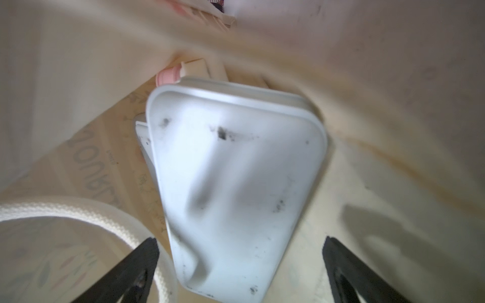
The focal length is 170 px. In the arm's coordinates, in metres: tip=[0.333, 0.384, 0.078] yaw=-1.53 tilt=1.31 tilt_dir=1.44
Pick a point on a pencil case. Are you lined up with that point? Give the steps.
Pencil case: at (236, 183)
Where the gripper would land if it went straight down: (336, 225)
Error right in the picture ≈ -0.012 m
Error up in the picture ≈ 0.031 m
Picture right, in the arm's axes = (cos(yaw), sin(yaw)) = (cos(-1.53), sin(-1.53)) = (0.041, -0.999)
Picture up, in the arm's axes = (-sin(yaw), cos(yaw)) = (0.999, 0.041)
Move = error right × picture right + error up × picture up = -0.012 × (0.041, -0.999) + 0.031 × (0.999, 0.041) = (0.030, 0.013) m
Goal = tip + move = (0.333, 0.384) + (0.030, 0.013) = (0.363, 0.397) m
Length of the move = √(0.030² + 0.013²) = 0.033 m
Lined up (within 0.02 m)? 0.033 ≥ 0.02, so no
